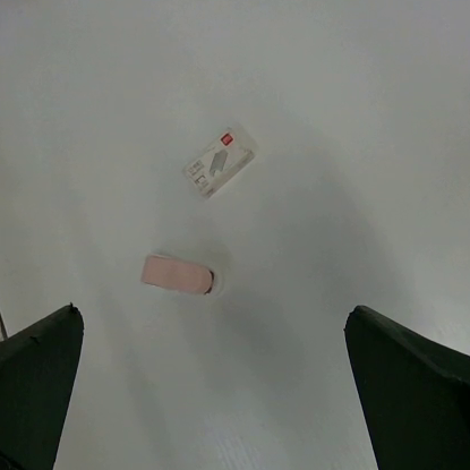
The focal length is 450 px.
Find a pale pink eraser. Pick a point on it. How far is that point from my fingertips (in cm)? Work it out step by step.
Where the fingertips would meet: pixel (213, 316), depth ≈ 14.9 cm
Pale pink eraser: pixel (167, 273), depth ≈ 34.9 cm
Ahead = object depth - fingertip depth = 34.9 - 14.9 = 20.0 cm
Right of the fingertips ≈ -4.0 cm
Down from the fingertips ≈ -0.4 cm
Straight-line distance = √(ahead² + right² + down²) = √(20.0² + (-4.0)² + (-0.4)²) = 20.4 cm
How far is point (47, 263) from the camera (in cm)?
42.7
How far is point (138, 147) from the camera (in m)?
0.413
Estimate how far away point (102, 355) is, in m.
0.393
